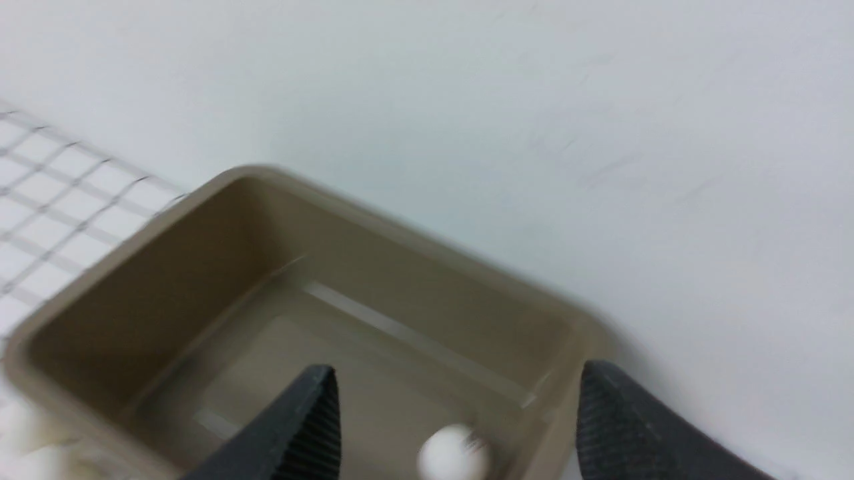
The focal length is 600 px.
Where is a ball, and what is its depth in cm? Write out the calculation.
Position in the image: (455, 451)
Edges: (419, 452), (489, 452)
Apparent span = 489 - 419 = 70 px
True span ≈ 4.6 cm
Distance from the camera = focal length × true span / apparent span = 600 × 4.6 / 70 = 39.4 cm
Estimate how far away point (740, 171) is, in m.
0.273
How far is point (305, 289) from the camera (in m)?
0.479
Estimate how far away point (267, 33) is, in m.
0.382
